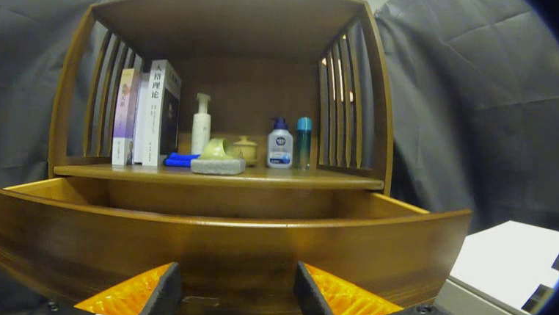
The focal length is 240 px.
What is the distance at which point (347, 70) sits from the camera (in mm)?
499

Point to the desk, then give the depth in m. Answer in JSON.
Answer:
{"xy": [342, 178], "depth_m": 0.369}

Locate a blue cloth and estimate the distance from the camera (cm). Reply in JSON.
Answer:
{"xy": [179, 159], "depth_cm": 47.9}

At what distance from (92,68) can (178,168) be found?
3.040 ft

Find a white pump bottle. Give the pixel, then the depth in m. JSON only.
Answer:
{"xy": [202, 124], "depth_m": 0.552}

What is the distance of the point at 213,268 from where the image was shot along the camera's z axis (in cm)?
13.8

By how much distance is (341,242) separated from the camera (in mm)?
151

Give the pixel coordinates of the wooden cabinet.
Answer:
(224,193)

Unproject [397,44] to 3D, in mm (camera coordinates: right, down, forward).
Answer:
(824, -874, 1307)

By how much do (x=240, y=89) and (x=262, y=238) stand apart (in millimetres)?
612

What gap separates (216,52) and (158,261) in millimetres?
672

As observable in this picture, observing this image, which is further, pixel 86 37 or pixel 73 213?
pixel 86 37

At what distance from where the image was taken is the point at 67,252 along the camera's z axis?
120 mm

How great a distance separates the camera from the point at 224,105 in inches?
26.23

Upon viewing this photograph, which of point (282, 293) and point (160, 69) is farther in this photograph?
point (160, 69)

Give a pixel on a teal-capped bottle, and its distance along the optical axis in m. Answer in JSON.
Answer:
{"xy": [303, 142], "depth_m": 0.599}

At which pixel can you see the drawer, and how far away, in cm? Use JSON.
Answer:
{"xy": [221, 256], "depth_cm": 13.9}

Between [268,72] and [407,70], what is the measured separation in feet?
3.354

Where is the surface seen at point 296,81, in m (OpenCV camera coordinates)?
(0.057, -0.264, 0.695)

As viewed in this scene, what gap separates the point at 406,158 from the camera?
3.290 ft

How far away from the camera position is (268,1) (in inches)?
15.15

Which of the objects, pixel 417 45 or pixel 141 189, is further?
pixel 417 45

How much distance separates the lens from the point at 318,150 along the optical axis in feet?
2.234
